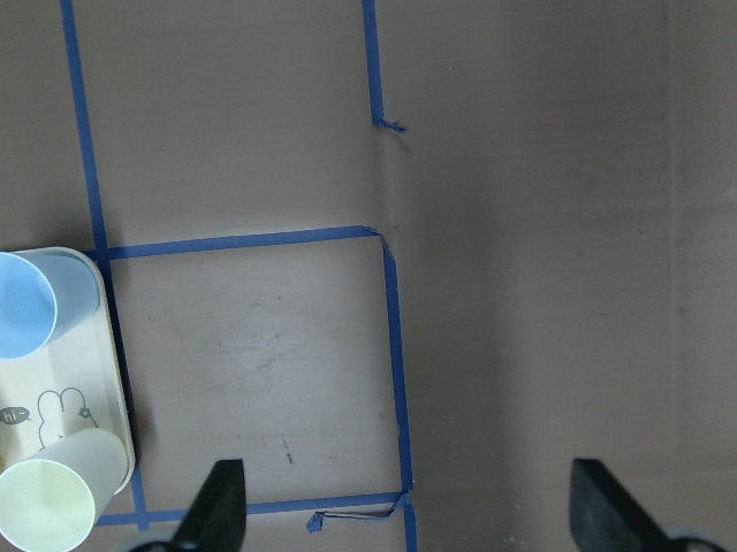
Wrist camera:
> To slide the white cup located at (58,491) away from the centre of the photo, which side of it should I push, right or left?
right
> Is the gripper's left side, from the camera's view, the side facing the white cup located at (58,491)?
yes
